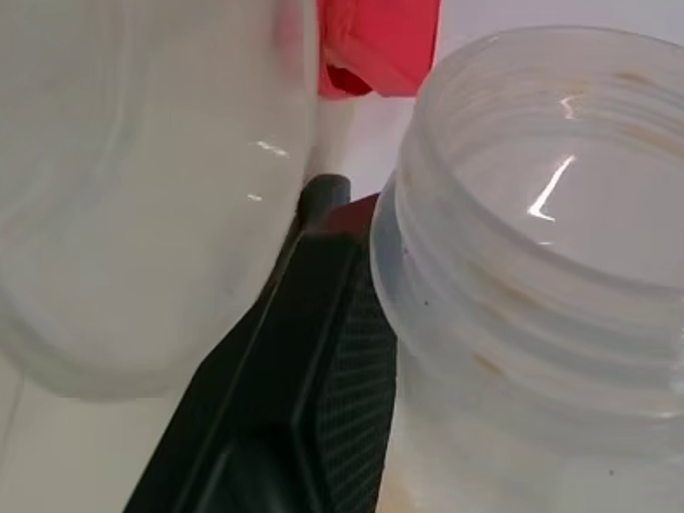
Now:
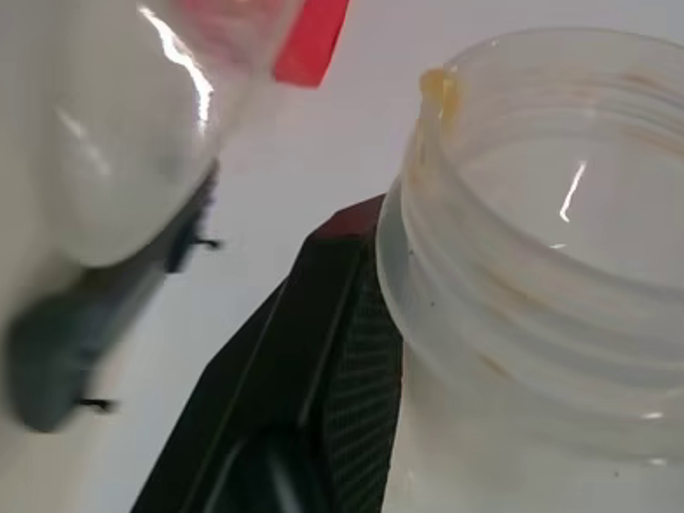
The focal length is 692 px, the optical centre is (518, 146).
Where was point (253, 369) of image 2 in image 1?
on the gripper
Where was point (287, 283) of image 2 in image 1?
on the gripper
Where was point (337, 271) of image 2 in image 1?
on the gripper
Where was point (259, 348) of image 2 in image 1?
on the gripper
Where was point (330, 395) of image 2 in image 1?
on the gripper
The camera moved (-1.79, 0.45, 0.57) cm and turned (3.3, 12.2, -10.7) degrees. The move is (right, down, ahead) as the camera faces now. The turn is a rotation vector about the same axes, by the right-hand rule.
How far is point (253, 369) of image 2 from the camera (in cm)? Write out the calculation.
Same point in image 1: it moves with the camera, so can't triangulate
Depth by eye ~ 6.2 cm
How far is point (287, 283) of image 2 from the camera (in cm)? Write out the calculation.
Same point in image 1: it moves with the camera, so can't triangulate
Depth by eye ~ 7.0 cm
